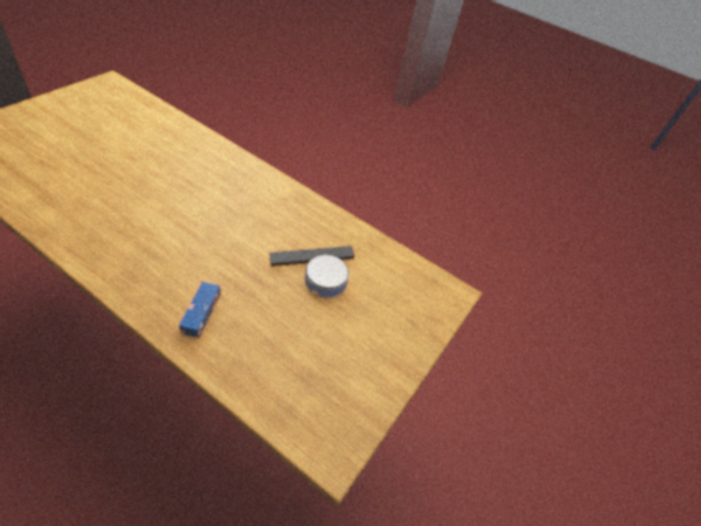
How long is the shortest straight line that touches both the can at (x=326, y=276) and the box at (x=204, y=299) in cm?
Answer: 15.9 cm
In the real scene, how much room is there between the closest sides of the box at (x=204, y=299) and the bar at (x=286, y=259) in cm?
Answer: 11.4 cm
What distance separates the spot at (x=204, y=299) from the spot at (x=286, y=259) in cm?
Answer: 18.4 cm
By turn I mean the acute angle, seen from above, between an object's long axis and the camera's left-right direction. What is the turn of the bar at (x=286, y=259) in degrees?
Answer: 14 degrees
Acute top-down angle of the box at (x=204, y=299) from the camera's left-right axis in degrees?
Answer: 79 degrees
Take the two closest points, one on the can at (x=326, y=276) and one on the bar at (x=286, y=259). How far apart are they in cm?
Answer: 0.9 cm
